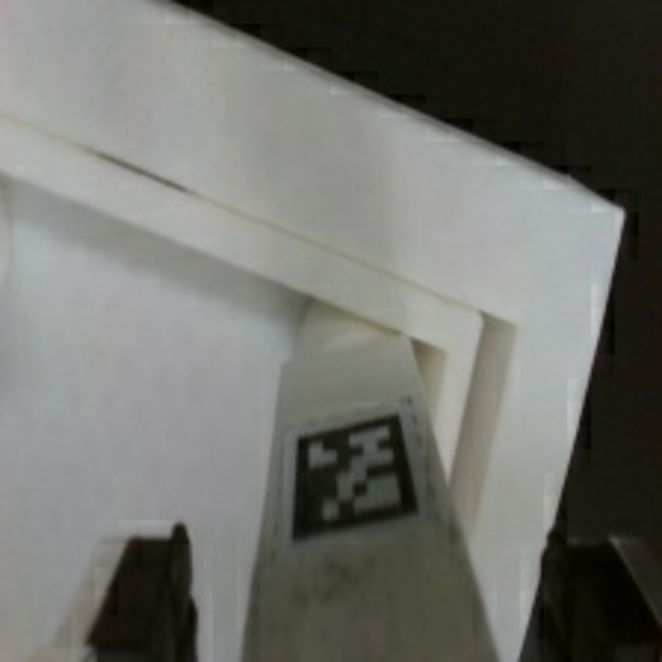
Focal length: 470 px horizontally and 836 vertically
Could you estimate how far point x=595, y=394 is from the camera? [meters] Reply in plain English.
0.145m or so.
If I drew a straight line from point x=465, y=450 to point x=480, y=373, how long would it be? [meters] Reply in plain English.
Around 0.013m.
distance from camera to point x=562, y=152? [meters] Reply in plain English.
0.131m or so.
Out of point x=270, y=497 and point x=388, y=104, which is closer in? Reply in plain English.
The nearer one is point x=270, y=497.
